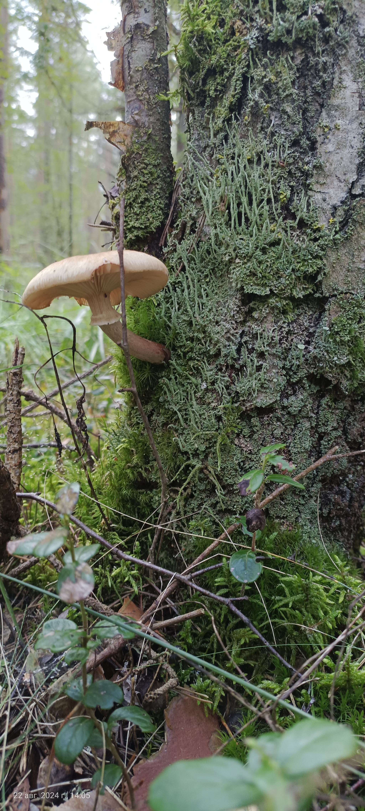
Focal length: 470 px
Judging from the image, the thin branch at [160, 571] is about 16.4 centimeters long.
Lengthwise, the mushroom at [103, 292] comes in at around 8.6 centimeters.
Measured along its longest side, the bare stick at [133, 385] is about 17.7 centimeters.
